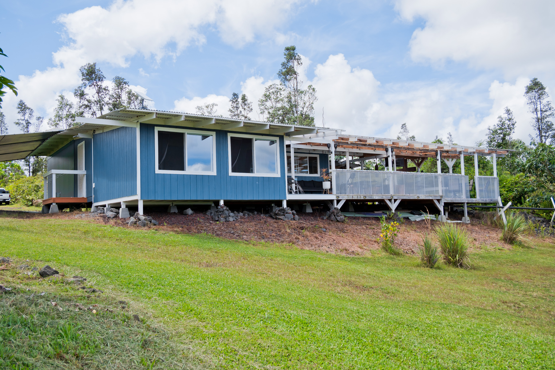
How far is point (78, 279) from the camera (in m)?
4.934
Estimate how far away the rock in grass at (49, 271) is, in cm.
502.7
